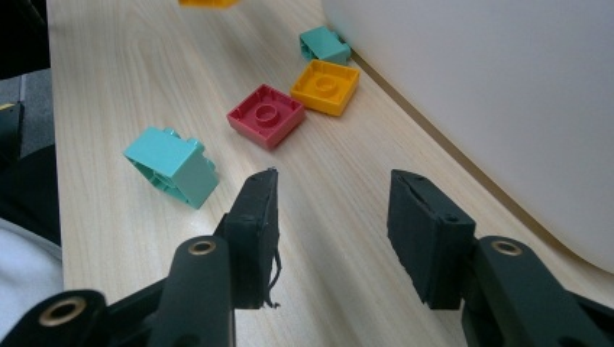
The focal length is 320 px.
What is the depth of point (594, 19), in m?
0.080
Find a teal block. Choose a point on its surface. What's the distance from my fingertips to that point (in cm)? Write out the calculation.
Where the fingertips would meet: pixel (331, 191), depth ≈ 11.2 cm
Teal block: pixel (167, 158), depth ≈ 14.1 cm
Forward = object depth - fingertip depth = 14.1 - 11.2 = 2.9 cm
Right of the fingertips ≈ -7.1 cm
Down from the fingertips ≈ -1.3 cm
Distance = √(forward² + right² + down²) = √(2.9² + (-7.1)² + (-1.3)²) = 7.8 cm
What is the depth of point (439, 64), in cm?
14.0
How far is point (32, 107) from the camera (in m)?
1.201
